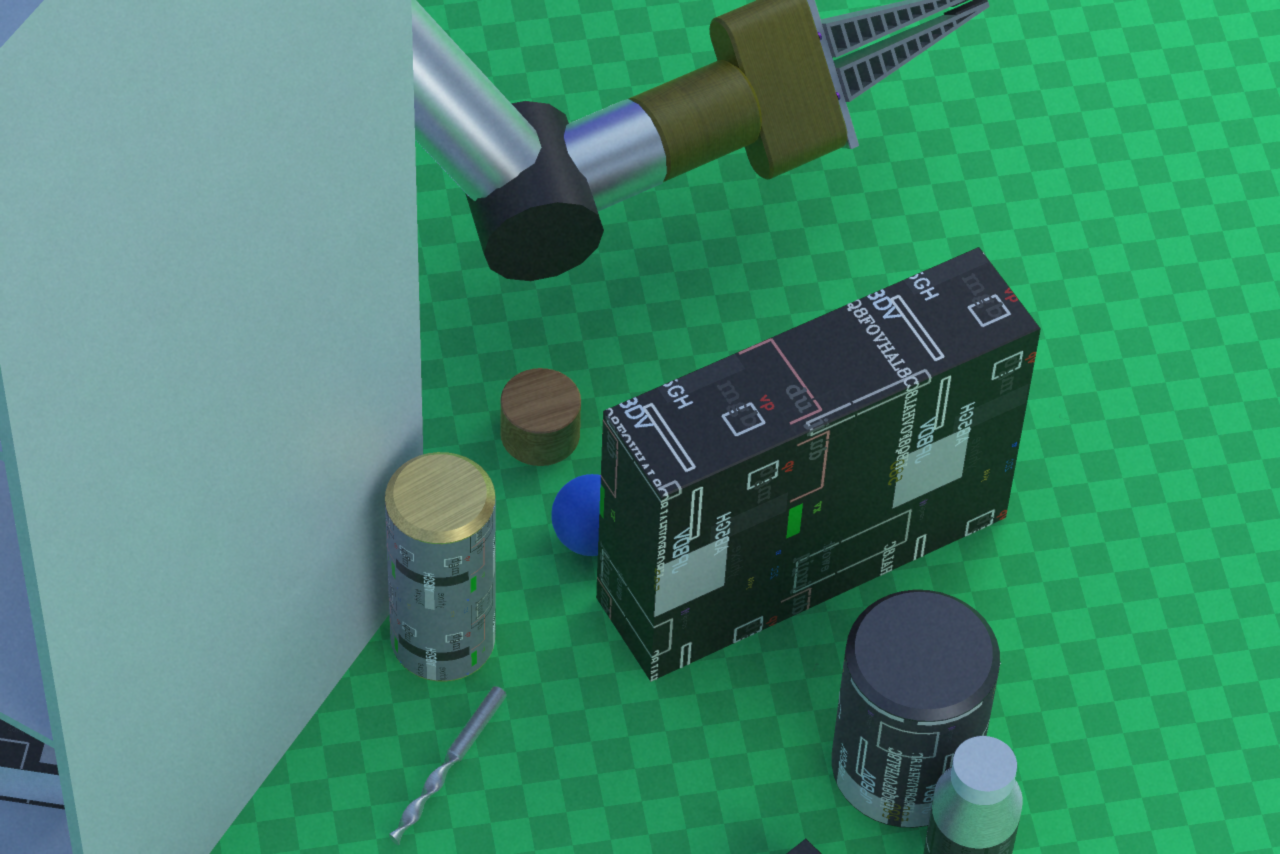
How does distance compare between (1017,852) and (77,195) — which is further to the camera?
(1017,852)

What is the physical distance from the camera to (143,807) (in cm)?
187.0

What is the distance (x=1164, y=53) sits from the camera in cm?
229.5

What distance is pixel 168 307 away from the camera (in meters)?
1.64

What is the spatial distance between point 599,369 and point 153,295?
1.852ft

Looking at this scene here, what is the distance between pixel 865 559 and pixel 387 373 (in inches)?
11.73

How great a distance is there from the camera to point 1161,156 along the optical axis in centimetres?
225.2

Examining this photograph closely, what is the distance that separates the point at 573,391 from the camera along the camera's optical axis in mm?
2109

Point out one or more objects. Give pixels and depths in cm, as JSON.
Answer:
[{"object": "box", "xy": [812, 461], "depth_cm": 195.6}]

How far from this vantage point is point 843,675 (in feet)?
6.38

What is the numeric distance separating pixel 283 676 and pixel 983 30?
60.9cm

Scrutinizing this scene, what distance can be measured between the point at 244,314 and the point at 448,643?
341 mm

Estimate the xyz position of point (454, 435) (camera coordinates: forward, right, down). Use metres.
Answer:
(2.129, -0.098, 0.004)

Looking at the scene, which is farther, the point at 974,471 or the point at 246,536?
the point at 974,471

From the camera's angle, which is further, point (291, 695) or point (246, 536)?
point (291, 695)

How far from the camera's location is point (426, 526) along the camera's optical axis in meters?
1.93

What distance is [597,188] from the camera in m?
2.09

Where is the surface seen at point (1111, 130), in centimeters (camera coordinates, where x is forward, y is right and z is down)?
(226.1, 26.3, -16.6)
